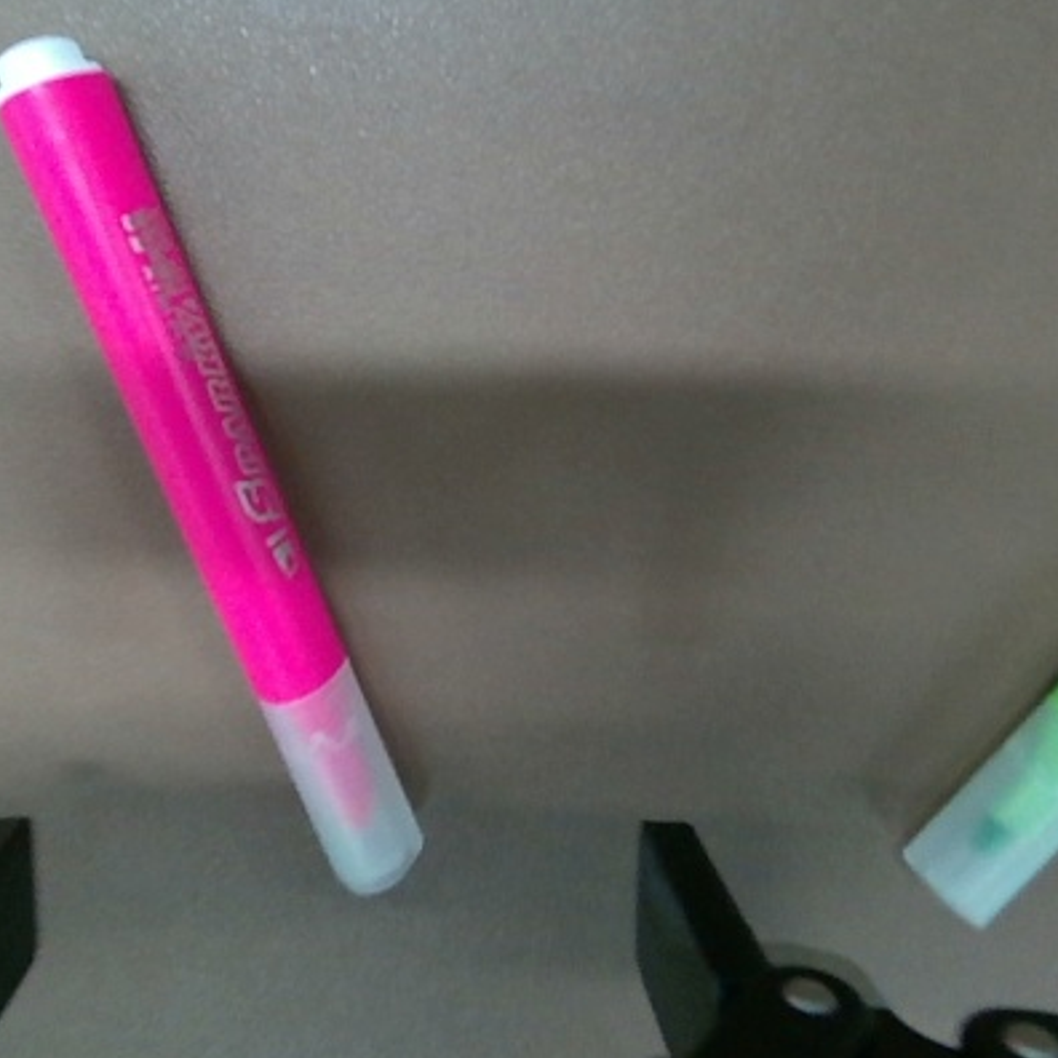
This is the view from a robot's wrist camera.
### Would you mind estimating how wide the pink marker near [78, 150] is? Answer in mm. Number only.
15

### Please tell me how long the pink marker near [78, 150] is. Answer in mm. Number only.
137

